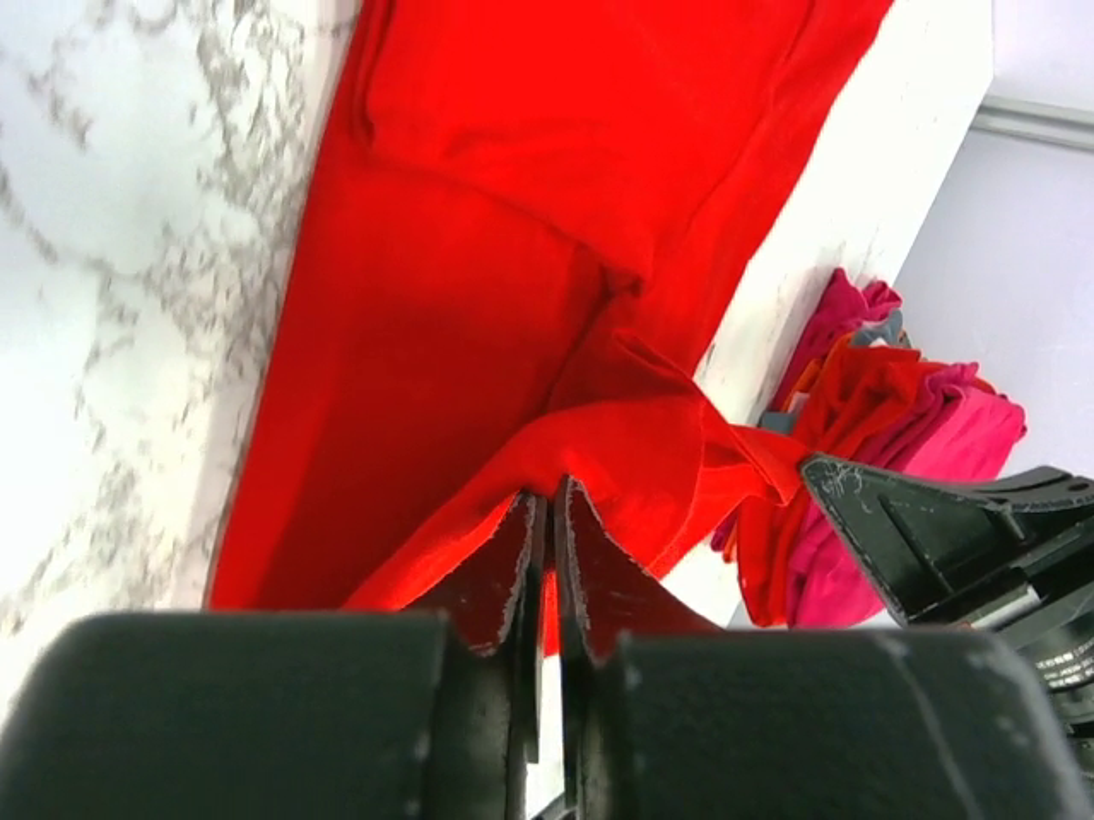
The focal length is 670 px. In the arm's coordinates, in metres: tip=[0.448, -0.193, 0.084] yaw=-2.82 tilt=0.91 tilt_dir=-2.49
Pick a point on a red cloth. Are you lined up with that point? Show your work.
Red cloth: at (552, 183)
Going straight down, the gripper lands at: (359, 389)
Error right in the image ≈ 0.076 m
Error up in the image ≈ 0.040 m
Image right, in the arm's axes = (cos(yaw), sin(yaw)) = (cos(-2.82), sin(-2.82)) = (-0.949, -0.316)
Image up, in the arm's axes = (-sin(yaw), cos(yaw)) = (0.316, -0.949)
Move = error right · image right + error up · image up = 0.076 · (-0.949, -0.316) + 0.040 · (0.316, -0.949) = (-0.059, -0.062) m
New position = tip + move = (0.448, -0.193) + (-0.059, -0.062) = (0.389, -0.255) m
Length of the move = √((-0.059)² + (-0.062)²) = 0.086 m
Lined up (within 0.02 m)? 0.086 ≥ 0.02, so no
